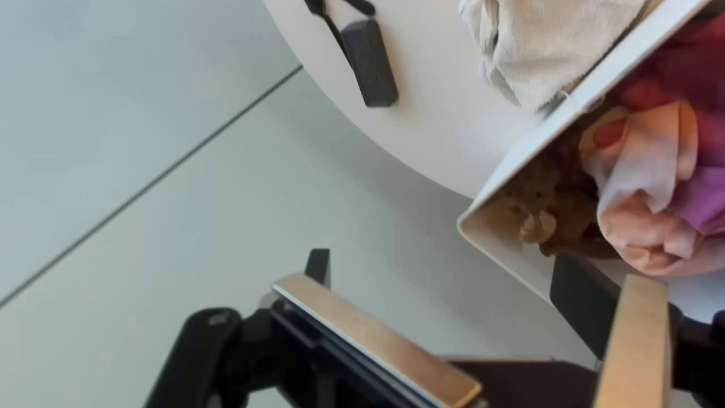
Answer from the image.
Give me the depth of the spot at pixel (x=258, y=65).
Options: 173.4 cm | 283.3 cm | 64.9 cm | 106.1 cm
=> 106.1 cm
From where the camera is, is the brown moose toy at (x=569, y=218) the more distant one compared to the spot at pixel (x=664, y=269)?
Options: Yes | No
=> Yes
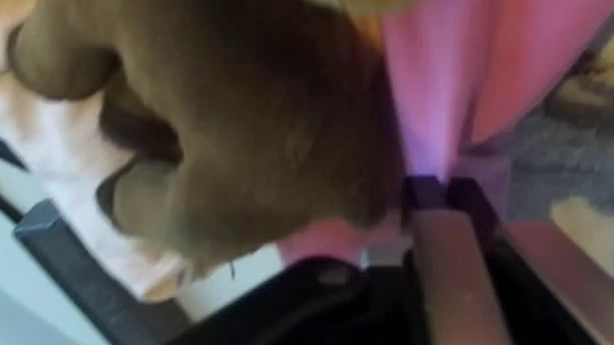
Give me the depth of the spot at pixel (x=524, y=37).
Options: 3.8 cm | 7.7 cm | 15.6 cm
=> 15.6 cm
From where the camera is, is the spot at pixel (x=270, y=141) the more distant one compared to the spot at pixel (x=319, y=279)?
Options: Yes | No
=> Yes
